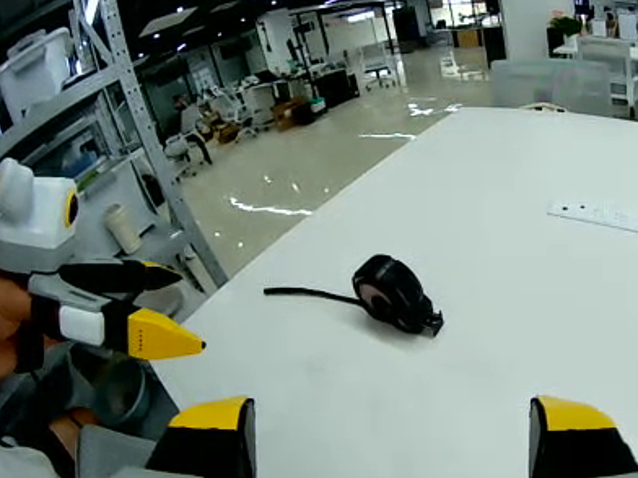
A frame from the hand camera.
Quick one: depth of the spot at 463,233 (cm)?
Close to 50.6 cm.

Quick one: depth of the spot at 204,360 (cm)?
Close to 46.9 cm.

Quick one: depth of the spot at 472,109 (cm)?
Close to 102.5 cm.

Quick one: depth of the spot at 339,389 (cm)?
Close to 35.9 cm.

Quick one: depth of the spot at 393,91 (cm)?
Close to 506.0 cm.

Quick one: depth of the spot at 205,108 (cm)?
Close to 549.0 cm.

